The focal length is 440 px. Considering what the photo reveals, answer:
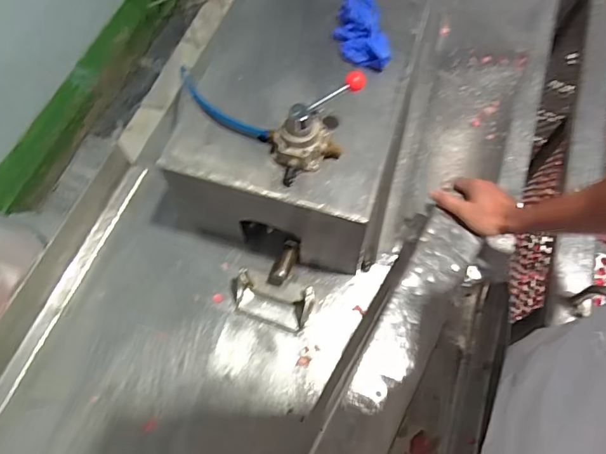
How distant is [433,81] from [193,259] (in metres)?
0.613

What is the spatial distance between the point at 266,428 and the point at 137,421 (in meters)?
0.194

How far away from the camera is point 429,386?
0.678m

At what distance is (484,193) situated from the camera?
0.664 m

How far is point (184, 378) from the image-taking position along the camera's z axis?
26.93 inches

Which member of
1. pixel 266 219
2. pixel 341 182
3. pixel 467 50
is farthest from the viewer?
pixel 467 50

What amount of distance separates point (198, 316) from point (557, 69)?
1181mm

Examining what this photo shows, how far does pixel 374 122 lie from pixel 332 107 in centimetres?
6.5

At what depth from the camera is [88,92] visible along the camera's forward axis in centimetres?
195.2

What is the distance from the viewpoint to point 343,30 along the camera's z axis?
2.197 feet

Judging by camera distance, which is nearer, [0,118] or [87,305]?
[87,305]

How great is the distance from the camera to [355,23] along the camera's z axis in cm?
66.1

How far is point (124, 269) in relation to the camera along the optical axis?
2.478 ft

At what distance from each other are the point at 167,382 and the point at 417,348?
0.382 m

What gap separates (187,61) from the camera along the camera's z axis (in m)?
2.137

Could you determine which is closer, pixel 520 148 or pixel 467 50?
pixel 520 148

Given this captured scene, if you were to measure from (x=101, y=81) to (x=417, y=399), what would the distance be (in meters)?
1.925

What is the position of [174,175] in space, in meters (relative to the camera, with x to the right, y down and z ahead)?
(-0.176, -0.071, 0.611)

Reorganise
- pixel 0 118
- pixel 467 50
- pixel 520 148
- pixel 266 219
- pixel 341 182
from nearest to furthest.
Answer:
pixel 341 182
pixel 266 219
pixel 520 148
pixel 467 50
pixel 0 118

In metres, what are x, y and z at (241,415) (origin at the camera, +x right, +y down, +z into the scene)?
(-0.093, 0.285, 0.672)

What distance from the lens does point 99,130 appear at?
2006mm

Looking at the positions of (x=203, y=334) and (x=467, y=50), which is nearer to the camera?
(x=203, y=334)

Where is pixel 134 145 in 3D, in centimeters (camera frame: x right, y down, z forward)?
(-68.9, -33.4, 182.3)
